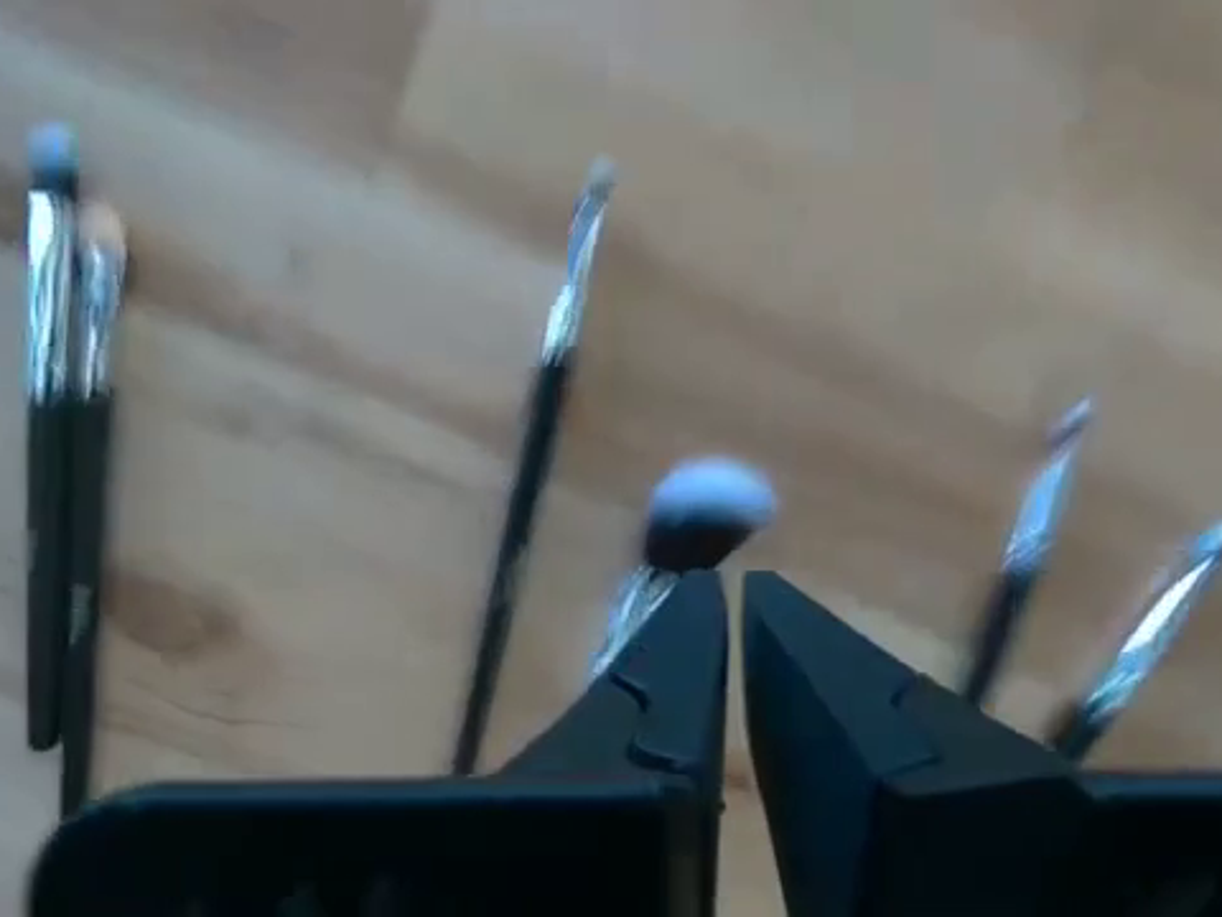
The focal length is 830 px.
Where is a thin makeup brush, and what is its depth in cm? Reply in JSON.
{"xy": [52, 149], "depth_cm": 16.9}
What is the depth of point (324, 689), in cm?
18.7
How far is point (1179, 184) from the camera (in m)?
0.184
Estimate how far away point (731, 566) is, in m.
0.189
